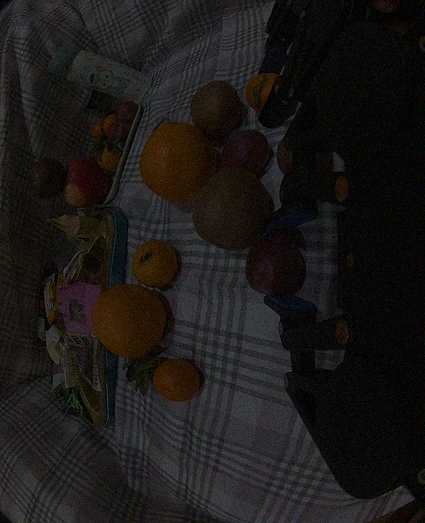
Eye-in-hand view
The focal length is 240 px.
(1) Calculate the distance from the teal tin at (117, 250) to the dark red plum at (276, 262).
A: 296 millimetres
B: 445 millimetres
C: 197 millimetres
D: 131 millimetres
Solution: C: 197 millimetres
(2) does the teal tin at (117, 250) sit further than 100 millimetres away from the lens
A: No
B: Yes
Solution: B: Yes
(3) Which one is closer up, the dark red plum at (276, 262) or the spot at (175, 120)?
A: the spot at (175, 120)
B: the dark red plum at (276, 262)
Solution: B: the dark red plum at (276, 262)
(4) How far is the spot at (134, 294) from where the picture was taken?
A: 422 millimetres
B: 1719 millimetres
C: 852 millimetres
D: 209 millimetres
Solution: D: 209 millimetres
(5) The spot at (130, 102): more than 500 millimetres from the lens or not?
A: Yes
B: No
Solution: B: No
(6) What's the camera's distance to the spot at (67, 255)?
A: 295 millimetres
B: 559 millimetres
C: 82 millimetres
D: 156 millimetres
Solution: A: 295 millimetres
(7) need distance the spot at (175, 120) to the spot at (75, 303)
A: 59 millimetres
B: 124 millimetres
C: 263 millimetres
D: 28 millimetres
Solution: C: 263 millimetres
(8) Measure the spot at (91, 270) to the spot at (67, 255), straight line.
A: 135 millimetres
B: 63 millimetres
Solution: B: 63 millimetres
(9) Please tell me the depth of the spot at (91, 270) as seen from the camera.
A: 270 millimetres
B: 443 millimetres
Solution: A: 270 millimetres
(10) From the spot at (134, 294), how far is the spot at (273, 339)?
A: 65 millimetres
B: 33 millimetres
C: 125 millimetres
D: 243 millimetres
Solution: C: 125 millimetres
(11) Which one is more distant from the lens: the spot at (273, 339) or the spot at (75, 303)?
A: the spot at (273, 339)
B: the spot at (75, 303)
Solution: B: the spot at (75, 303)
